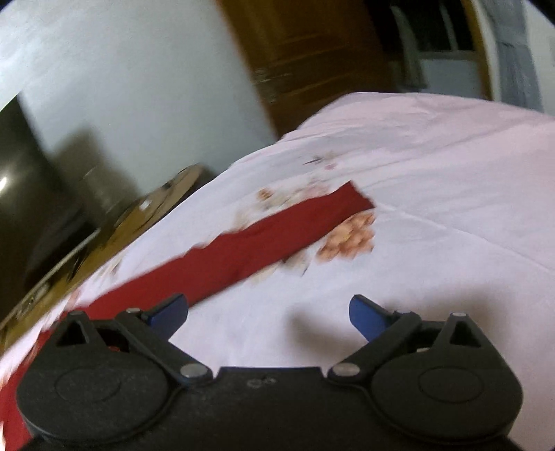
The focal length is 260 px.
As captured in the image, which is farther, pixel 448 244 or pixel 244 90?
pixel 244 90

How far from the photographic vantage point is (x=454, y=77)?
1.782 meters

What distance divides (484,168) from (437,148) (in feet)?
0.303

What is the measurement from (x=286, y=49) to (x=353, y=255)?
120.9 cm

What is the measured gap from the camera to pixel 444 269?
0.200 m

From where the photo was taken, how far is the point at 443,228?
0.233m

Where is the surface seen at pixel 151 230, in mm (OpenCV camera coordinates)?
(-272, -14, 548)

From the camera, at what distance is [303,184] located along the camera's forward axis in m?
0.422

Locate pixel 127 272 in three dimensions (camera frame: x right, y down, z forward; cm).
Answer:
(-27.3, 6.8, 44.0)

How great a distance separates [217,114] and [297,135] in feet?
2.327

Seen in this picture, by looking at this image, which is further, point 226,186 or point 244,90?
point 244,90

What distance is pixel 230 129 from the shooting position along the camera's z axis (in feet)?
4.009

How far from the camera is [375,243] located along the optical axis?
263 mm

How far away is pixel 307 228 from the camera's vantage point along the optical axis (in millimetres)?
325

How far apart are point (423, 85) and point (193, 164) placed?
243.4cm

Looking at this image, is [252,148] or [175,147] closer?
[175,147]

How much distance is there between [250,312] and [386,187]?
9.41 inches

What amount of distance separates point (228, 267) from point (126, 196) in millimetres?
1009

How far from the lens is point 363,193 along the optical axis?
0.338 meters

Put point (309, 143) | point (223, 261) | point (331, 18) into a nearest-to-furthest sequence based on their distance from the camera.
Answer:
point (223, 261) < point (309, 143) < point (331, 18)

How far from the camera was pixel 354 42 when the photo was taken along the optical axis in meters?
1.133

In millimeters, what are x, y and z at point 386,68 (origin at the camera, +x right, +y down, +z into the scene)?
(759, -1101, 1303)

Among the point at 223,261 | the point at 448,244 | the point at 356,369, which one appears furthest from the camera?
the point at 223,261
